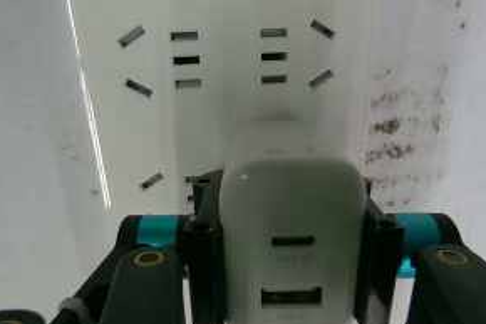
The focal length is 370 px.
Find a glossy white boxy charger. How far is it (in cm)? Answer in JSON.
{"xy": [294, 195], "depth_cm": 7.5}
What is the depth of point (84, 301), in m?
0.07
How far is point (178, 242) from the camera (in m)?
0.09
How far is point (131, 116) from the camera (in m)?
0.11
